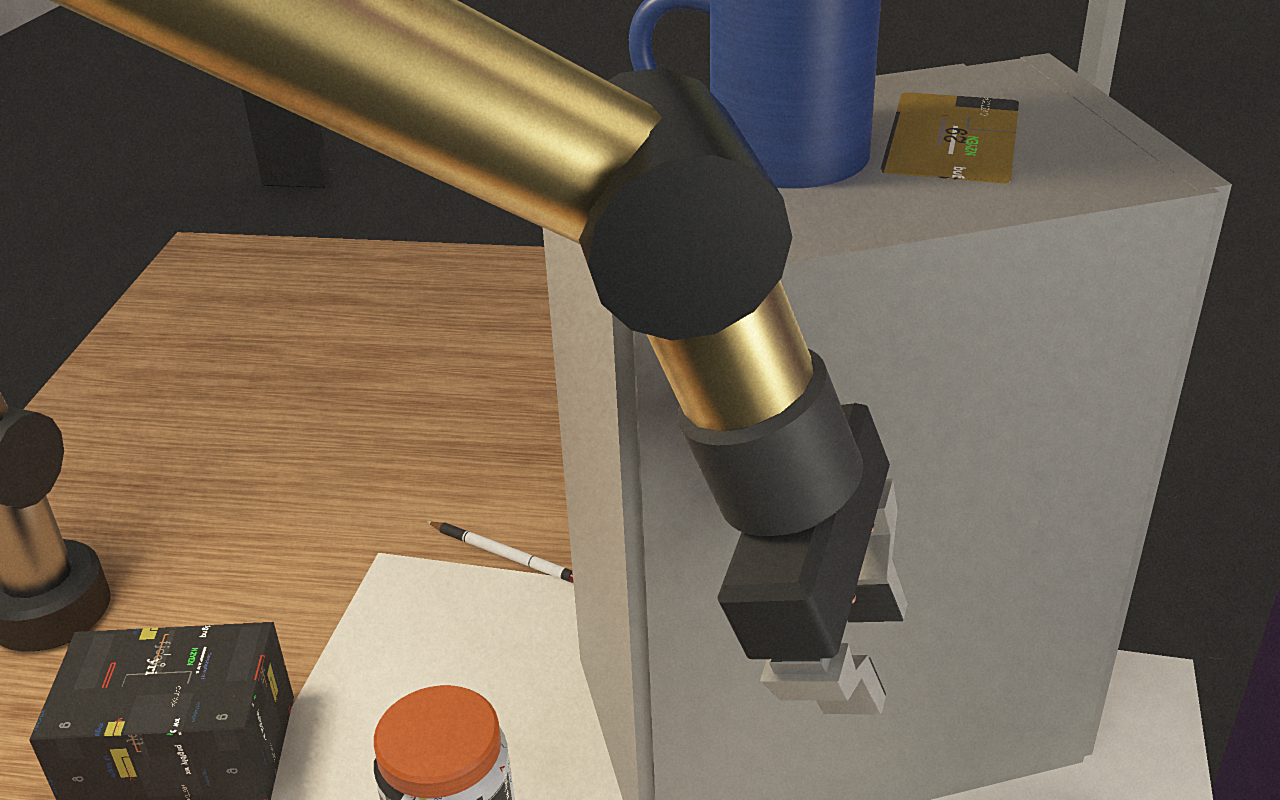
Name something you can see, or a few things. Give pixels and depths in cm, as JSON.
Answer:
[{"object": "mug", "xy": [787, 79], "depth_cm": 53.4}, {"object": "card", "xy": [952, 138], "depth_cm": 59.4}]

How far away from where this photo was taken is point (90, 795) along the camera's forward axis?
2.415ft

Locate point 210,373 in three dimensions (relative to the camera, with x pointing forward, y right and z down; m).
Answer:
(1.101, -0.352, -0.022)

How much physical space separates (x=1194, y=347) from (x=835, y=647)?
214.6cm

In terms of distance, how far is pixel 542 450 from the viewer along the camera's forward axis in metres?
1.00

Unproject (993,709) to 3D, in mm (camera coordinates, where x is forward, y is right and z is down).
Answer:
(703, 185, 162)

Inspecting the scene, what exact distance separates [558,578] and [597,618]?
180 mm

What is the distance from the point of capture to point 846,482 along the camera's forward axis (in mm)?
430

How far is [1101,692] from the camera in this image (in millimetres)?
725

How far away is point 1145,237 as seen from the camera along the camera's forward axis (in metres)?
0.55

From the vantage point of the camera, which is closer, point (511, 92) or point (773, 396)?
point (511, 92)

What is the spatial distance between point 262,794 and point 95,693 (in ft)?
0.35

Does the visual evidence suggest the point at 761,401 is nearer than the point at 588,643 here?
Yes

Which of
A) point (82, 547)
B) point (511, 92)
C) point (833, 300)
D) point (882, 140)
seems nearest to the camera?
point (511, 92)

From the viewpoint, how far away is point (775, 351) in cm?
40.3

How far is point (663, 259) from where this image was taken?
36.7 cm

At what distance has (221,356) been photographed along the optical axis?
1.12 metres

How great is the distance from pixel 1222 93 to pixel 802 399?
321.8 cm
